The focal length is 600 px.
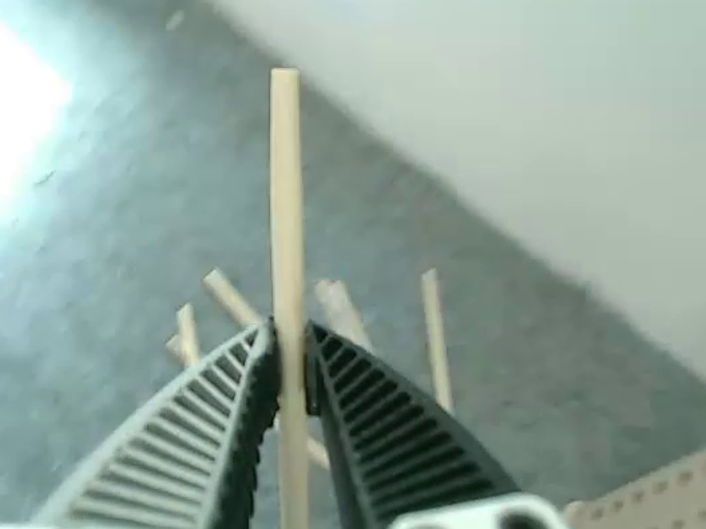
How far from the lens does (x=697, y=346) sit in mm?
473

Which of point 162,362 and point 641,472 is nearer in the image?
point 162,362

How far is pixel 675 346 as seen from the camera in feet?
1.579

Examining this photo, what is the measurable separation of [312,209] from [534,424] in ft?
0.722

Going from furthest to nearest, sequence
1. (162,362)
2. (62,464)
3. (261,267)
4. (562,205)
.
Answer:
(562,205), (261,267), (162,362), (62,464)

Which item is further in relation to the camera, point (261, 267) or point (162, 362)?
point (261, 267)

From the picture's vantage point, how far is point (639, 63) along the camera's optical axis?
38.1cm

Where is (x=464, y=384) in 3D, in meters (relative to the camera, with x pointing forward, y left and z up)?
(0.414, -0.076, -0.082)

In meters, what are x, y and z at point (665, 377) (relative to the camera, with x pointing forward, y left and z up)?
(0.492, -0.252, -0.091)

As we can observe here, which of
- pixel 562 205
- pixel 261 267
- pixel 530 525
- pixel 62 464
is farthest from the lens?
pixel 562 205

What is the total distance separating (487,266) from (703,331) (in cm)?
16.8

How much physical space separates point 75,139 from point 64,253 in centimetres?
9.4

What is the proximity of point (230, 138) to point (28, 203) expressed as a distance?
0.155 metres

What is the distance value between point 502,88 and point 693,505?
0.931ft

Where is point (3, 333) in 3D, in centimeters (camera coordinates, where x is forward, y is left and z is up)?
(31.5, 18.2, -3.6)

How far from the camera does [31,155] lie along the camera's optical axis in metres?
0.385

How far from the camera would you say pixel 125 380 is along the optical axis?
1.071 feet

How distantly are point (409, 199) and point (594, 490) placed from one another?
25.2 cm

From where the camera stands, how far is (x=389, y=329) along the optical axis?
0.416 meters

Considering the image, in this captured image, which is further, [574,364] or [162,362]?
[574,364]

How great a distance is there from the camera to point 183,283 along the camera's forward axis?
1.229 feet

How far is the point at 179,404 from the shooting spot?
101mm

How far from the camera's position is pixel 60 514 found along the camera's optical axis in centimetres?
7.9
